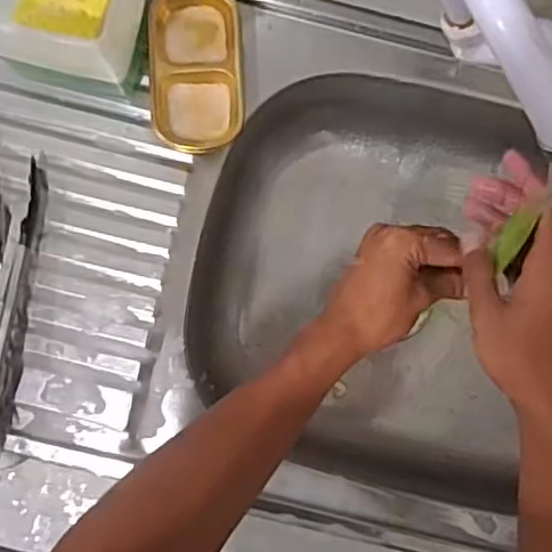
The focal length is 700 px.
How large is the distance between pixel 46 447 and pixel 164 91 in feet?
1.17

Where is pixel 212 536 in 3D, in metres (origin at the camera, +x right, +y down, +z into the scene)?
(-0.043, 0.175, 0.452)

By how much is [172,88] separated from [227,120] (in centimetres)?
5.8

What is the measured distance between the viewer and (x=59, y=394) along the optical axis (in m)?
0.66

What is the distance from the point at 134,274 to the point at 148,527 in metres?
0.32

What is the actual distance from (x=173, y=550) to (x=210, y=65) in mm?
438

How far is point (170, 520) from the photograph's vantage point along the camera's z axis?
16.39 inches

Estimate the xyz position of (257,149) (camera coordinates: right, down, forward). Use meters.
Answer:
(-0.020, -0.131, 0.752)

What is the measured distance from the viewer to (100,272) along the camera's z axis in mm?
676

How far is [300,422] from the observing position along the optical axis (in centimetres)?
50.0

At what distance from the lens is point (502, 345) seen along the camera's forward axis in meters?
0.46

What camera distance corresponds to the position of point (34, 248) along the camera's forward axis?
0.67 meters

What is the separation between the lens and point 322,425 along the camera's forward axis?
747 mm

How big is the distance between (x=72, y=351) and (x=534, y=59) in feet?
1.62

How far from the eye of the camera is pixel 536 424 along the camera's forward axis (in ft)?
1.48

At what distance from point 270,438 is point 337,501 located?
0.672 ft

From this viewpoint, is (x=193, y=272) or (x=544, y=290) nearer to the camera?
(x=544, y=290)

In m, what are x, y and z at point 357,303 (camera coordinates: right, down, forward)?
(0.059, 0.022, 0.510)

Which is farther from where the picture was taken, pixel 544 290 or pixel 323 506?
pixel 323 506

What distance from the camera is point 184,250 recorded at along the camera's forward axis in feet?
2.24
